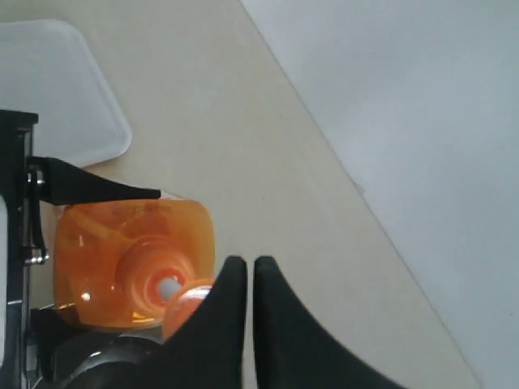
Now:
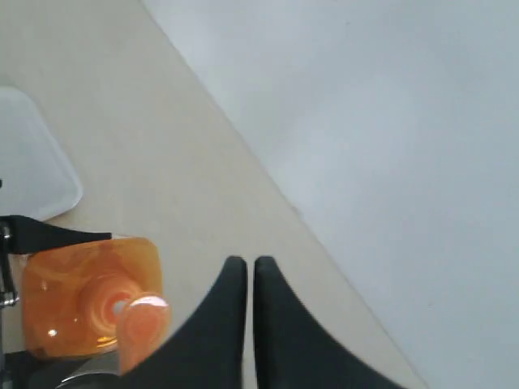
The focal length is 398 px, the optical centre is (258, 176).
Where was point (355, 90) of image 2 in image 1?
[461, 50]
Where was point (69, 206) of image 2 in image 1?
[115, 153]
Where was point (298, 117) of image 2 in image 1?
[379, 80]
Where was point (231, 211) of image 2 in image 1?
[286, 179]
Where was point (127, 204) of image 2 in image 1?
[176, 158]
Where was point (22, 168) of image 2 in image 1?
[69, 106]
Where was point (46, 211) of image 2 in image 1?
[91, 155]
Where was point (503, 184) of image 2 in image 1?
out of view
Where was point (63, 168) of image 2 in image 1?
[112, 111]
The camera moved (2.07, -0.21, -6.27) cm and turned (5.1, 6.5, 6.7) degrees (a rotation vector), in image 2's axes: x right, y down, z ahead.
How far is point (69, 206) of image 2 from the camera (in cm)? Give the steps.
In image 1: (115, 153)
Lens distortion: small
Without the rotation = (115, 153) rotated by (-5.1, -6.5, -6.7) degrees = (62, 209)
Shift in x = 62 - 69 = -7 px, too small to triangulate
Estimated depth ≈ 49.0 cm
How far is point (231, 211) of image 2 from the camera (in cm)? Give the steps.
In image 1: (286, 179)
Lens distortion: small
Without the rotation = (286, 179) rotated by (-5.1, -6.5, -6.7) degrees = (243, 214)
Shift in x = 243 - 231 = 12 px
Pixels from centre = 243 - 258 = -15 px
Depth = (focal length * move right - pixels from centre * move ahead) / shift = (398 * 2.07 - (-15) * (-6.27)) / 12 = (823.86 - 94.05) / 12 = 729.81 / 12 = 60.8 cm
